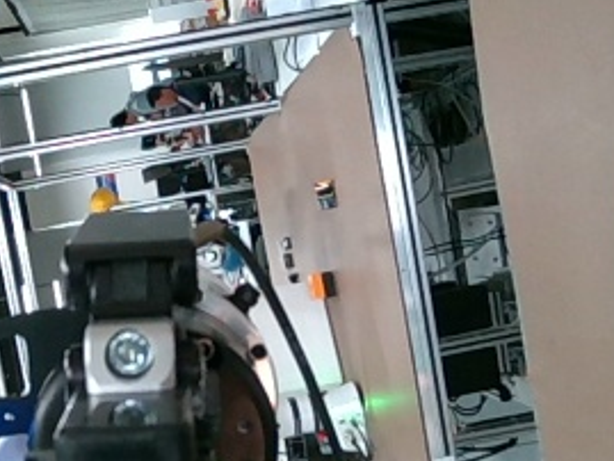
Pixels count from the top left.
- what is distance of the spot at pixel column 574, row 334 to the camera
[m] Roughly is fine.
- 1.15 m
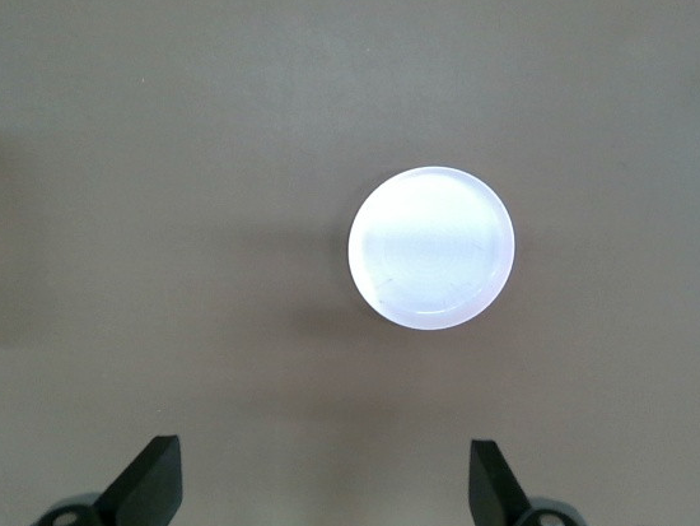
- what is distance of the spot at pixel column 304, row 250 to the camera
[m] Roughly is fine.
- 0.57 m
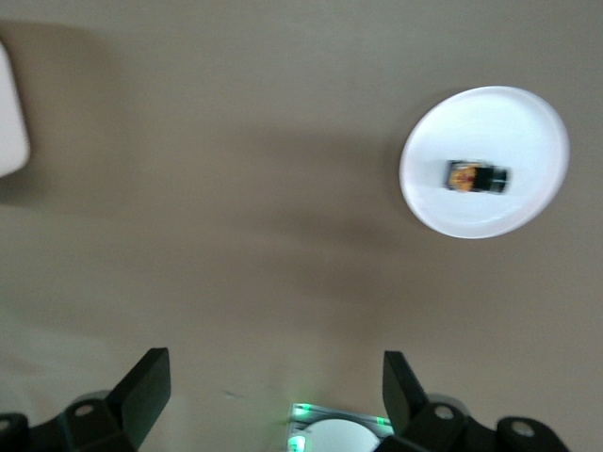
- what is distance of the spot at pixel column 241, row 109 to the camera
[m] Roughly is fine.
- 0.46 m
